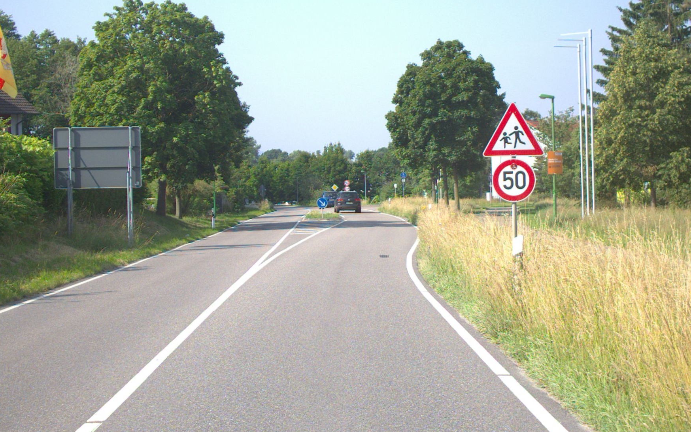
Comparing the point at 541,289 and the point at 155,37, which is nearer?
the point at 541,289

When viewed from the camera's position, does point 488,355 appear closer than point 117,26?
Yes

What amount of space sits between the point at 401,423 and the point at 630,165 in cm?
5101

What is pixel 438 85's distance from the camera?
7653 centimetres

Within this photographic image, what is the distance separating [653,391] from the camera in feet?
27.2

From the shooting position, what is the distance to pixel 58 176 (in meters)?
41.4

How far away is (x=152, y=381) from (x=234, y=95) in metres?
53.3

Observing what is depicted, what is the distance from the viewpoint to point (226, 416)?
932 centimetres

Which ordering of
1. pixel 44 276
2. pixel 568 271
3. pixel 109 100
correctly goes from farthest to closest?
pixel 109 100 → pixel 44 276 → pixel 568 271

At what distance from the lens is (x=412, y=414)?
30.9ft

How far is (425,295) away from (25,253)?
38.9 ft

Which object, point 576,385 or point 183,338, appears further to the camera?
point 183,338

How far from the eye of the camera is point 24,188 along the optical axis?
113 feet

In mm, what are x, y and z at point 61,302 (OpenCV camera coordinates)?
(-4136, 1258, 19693)

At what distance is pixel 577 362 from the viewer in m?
10.6

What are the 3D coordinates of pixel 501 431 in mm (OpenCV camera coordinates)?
(1003, 1379, 8728)

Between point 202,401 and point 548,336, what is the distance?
128 inches

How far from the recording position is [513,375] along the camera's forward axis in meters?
11.5

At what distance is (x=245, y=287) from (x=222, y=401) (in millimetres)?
11350

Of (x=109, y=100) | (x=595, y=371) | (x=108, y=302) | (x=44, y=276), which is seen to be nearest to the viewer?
(x=595, y=371)

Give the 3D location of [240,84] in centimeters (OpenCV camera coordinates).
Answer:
(-481, -596, 6188)

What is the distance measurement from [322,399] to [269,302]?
874 cm

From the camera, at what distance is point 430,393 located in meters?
10.3
